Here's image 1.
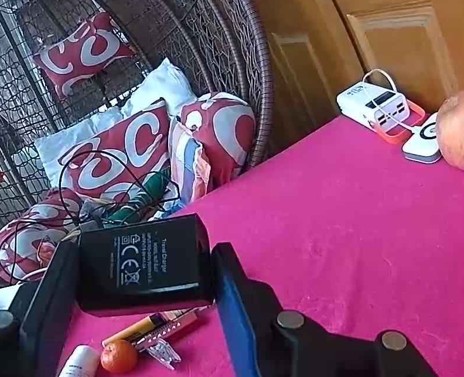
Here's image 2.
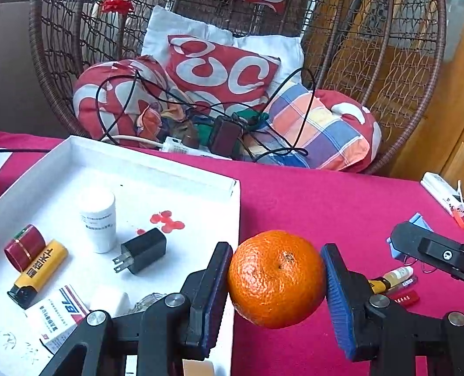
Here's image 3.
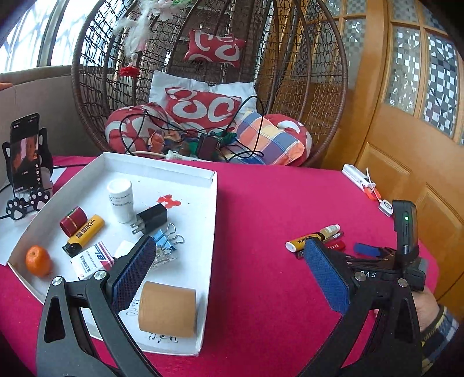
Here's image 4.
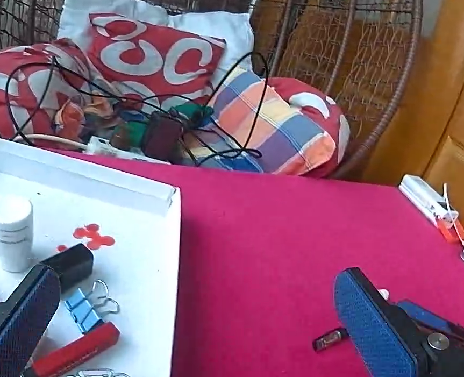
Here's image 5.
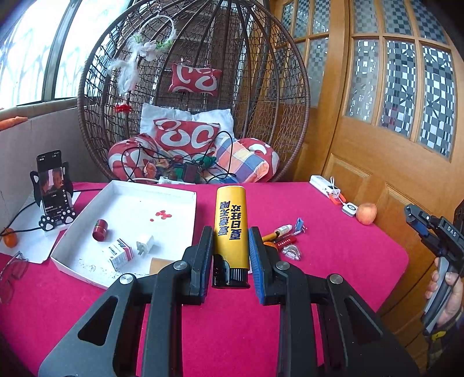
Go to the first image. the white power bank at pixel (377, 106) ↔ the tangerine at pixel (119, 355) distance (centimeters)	47.7
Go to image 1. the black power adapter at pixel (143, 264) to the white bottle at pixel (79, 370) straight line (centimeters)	31.7
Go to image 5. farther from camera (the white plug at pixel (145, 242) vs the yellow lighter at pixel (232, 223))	white plug
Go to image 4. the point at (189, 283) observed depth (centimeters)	29.6
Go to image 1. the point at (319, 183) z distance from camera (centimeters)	50.8
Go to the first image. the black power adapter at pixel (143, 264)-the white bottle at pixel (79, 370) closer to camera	black power adapter
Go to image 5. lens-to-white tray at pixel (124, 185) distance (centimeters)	43.3
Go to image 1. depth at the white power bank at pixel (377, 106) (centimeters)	50.8
